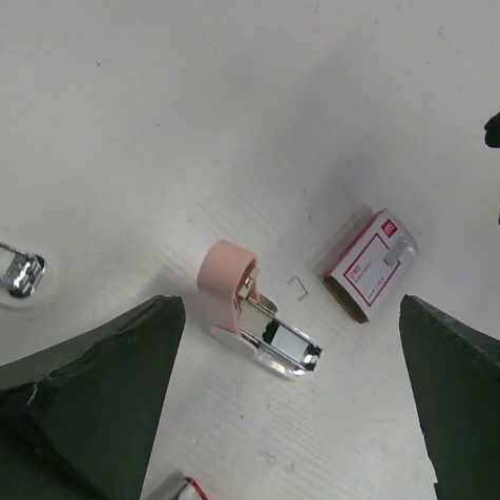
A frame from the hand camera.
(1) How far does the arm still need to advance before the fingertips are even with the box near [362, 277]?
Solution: 6.8 centimetres.
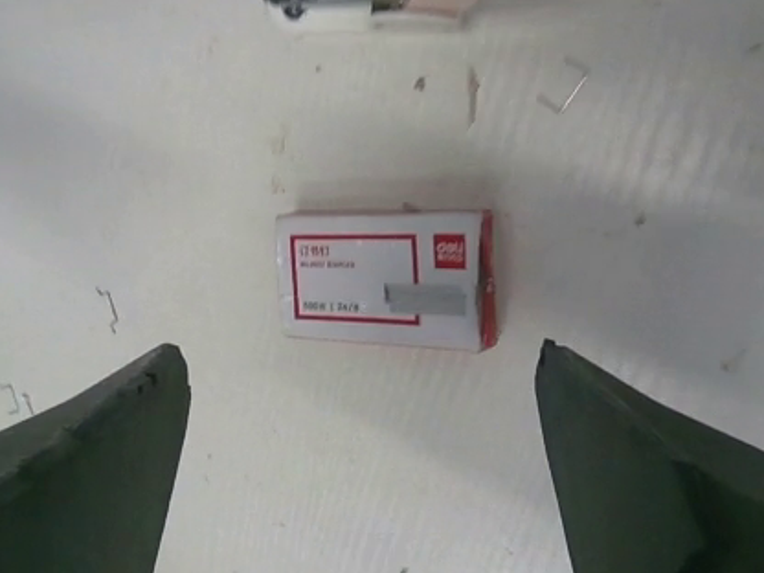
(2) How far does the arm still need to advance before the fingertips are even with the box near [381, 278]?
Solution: 5.1 centimetres.
